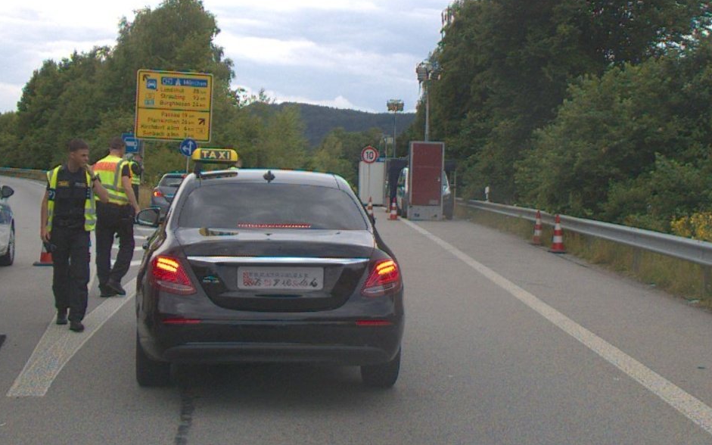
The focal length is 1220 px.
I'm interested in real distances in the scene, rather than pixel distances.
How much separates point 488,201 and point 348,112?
6.02 m

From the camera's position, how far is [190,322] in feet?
24.7

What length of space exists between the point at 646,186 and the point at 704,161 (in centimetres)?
129

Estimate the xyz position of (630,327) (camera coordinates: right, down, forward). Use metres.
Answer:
(2.80, 1.01, 12.60)

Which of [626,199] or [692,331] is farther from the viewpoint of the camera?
[626,199]

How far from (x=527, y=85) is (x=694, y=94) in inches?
810

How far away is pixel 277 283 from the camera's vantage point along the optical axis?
776 cm

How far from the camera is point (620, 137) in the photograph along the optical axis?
2662 centimetres

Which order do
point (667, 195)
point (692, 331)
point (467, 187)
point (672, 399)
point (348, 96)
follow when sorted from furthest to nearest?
point (467, 187)
point (348, 96)
point (667, 195)
point (692, 331)
point (672, 399)

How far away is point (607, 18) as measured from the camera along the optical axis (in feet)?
139

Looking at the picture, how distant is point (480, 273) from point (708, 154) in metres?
8.30

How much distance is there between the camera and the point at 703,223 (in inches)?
771

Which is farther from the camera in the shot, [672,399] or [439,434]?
[672,399]

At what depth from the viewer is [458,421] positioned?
7589mm

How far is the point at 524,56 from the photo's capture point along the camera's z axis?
43.4 metres

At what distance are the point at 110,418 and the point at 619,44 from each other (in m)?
40.5

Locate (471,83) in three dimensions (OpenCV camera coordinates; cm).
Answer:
(587, -668, 6174)

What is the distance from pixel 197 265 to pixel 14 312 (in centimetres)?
576

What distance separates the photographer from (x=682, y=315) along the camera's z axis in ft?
45.7

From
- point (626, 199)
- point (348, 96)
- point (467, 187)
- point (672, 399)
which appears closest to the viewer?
point (672, 399)

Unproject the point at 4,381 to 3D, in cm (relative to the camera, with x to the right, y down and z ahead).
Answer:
(-237, 102, 822)

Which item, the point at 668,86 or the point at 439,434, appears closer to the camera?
the point at 439,434

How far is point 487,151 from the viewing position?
57.8m
